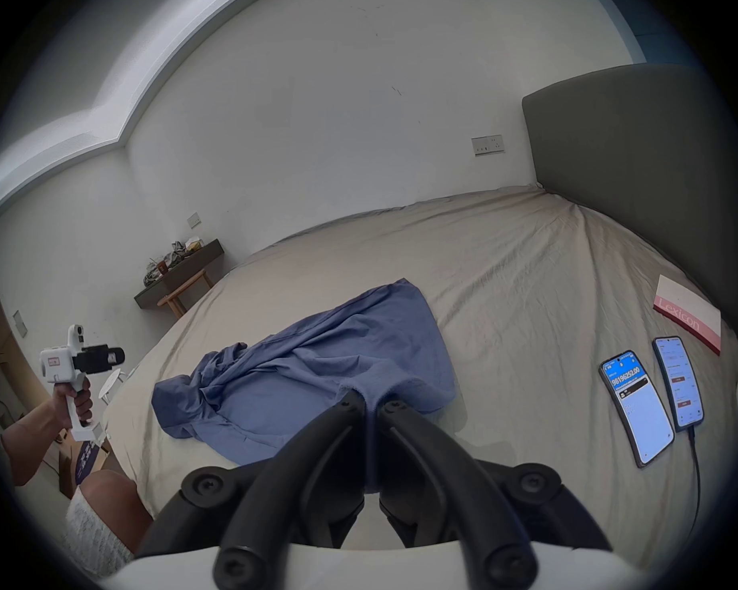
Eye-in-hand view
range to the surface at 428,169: 108 centimetres
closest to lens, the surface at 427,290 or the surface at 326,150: the surface at 427,290
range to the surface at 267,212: 139 centimetres
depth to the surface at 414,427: 7 centimetres
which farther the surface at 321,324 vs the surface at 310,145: the surface at 310,145
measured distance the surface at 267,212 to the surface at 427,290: 134 centimetres
